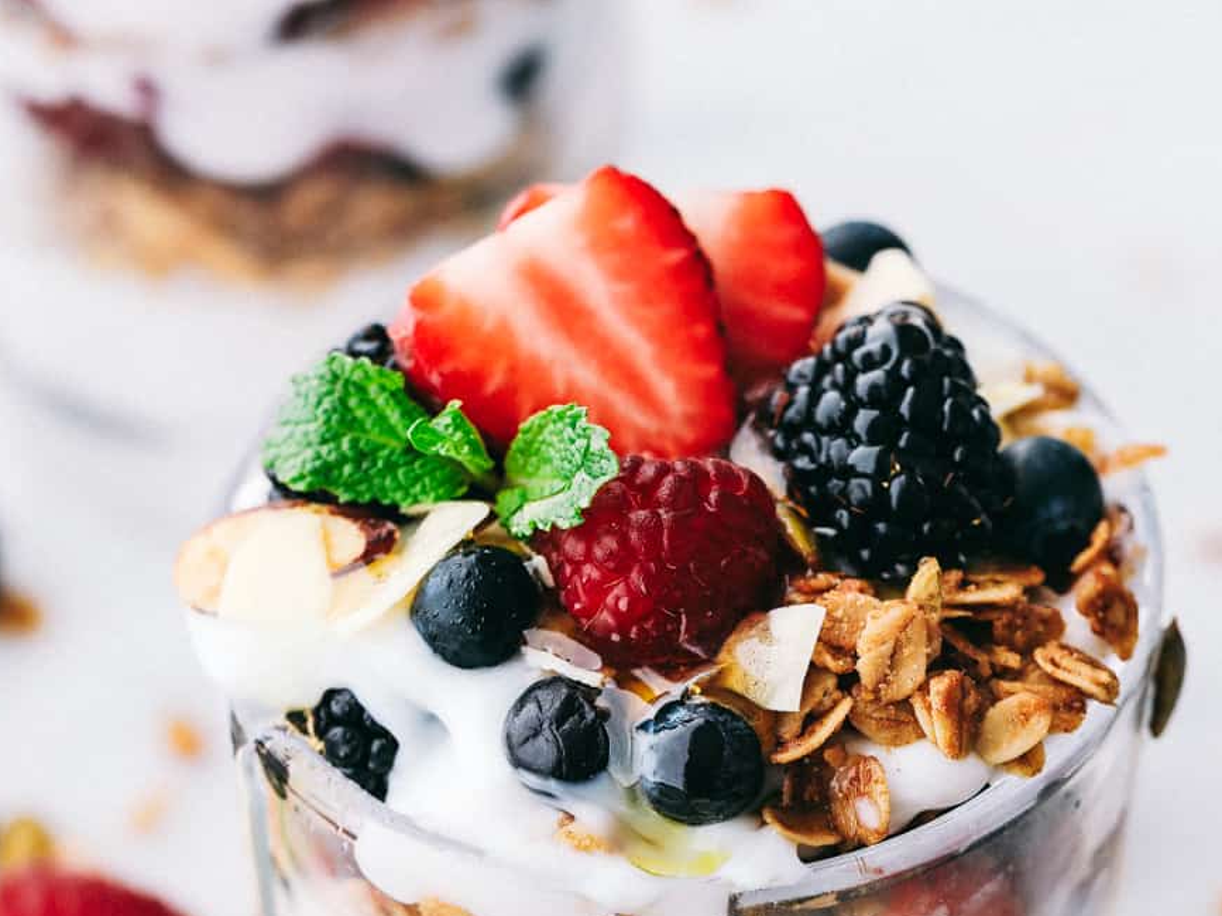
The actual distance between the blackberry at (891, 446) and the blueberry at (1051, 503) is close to 1.9 cm.
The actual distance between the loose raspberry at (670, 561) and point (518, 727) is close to 2.1 cm.
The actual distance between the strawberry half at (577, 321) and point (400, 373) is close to 1.8 cm.
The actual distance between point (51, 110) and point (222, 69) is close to 2.8 cm.
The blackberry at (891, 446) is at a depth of 38.6 cm.
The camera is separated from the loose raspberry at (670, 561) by 38.0 cm.
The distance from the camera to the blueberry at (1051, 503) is 39.5 cm.
